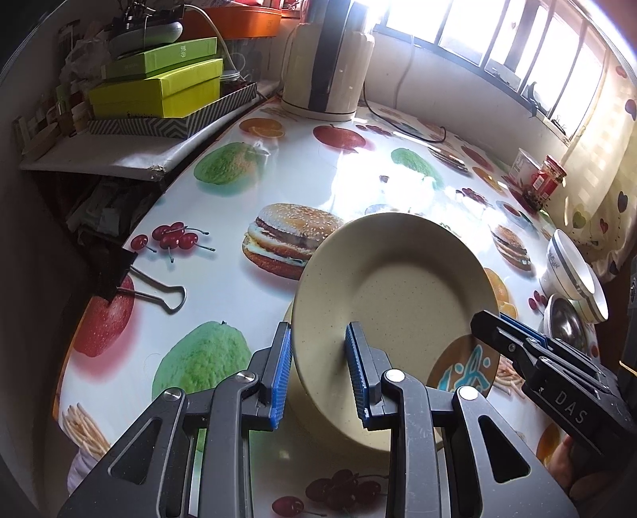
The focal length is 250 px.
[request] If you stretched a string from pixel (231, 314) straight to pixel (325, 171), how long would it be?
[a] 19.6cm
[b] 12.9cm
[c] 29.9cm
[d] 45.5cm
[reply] [a] 19.6cm
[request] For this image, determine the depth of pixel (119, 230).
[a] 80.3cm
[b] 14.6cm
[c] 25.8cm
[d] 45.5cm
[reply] [d] 45.5cm
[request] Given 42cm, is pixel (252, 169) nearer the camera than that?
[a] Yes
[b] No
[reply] [a] Yes
